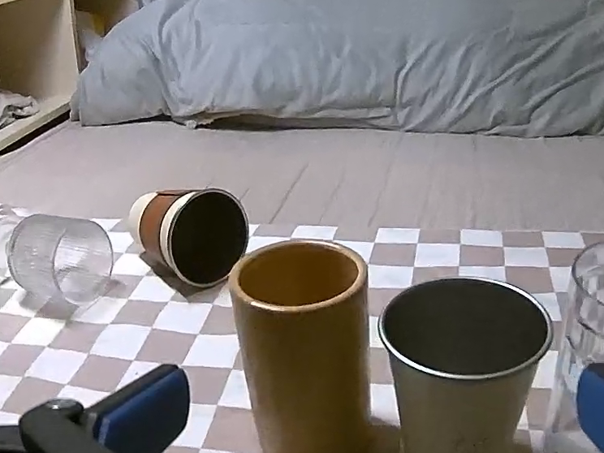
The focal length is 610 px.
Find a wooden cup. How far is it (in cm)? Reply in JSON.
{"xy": [282, 309], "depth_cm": 27.3}
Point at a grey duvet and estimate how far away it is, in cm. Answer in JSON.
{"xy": [381, 31], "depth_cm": 112.7}
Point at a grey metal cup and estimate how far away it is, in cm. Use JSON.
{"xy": [467, 342], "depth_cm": 32.5}
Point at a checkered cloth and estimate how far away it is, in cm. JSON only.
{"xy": [25, 357], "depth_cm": 40.4}
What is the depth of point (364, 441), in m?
0.334
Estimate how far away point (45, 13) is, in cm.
113.5
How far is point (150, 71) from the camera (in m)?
1.103
